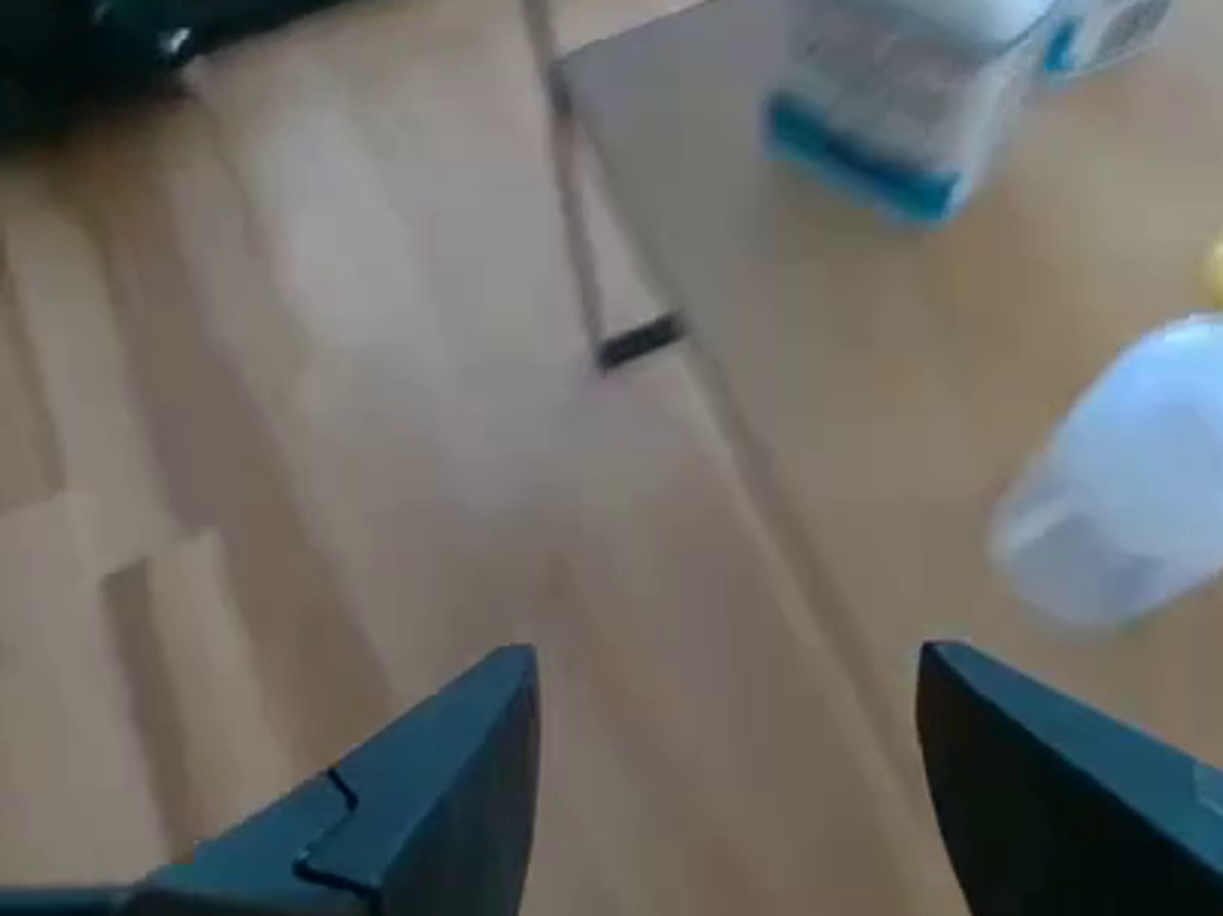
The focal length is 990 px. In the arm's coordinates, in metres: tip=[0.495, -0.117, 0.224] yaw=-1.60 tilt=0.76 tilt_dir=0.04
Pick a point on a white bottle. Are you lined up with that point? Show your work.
White bottle: pixel (1194, 453)
Spot straight below the gripper: (728, 840)
Offset right in the image ≈ 0.065 m
Offset up in the image ≈ 0.036 m
Image right, in the arm's axes = (cos(yaw), sin(yaw)) = (cos(-1.60), sin(-1.60)) = (-0.029, -1.000)
Image up, in the arm's axes = (-sin(yaw), cos(yaw)) = (1.000, -0.029)
Move = offset right * image right + offset up * image up = 0.065 * (-0.029, -1.000) + 0.036 * (1.000, -0.029) = (0.034, -0.066) m
New position = tip + move = (0.495, -0.117) + (0.034, -0.066) = (0.529, -0.183) m
Distance to move = sqrt(0.034^2 + (-0.066)^2) = 0.074 m
Lined up (within 0.02 m)? 0.074 >= 0.02, so no
